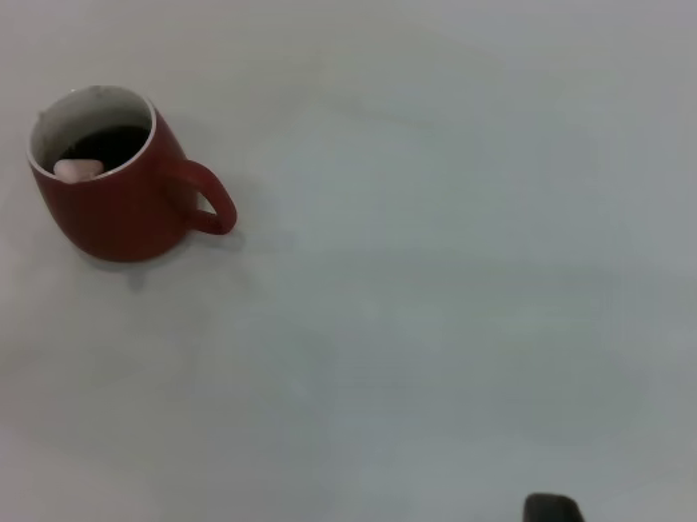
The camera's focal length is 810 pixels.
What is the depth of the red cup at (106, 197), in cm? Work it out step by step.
True span ≈ 9.9 cm
Edge pixels: (66, 233), (174, 137)
Span in the image = √((174 − 66)² + (233 − 137)²) = 144 px
Distance from the camera = focal length × true span ÷ span in the image = 810 × 9.9 ÷ 144 = 55.7 cm
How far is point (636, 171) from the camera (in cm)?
61.0
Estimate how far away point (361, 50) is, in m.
0.671
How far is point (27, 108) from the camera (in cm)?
64.0
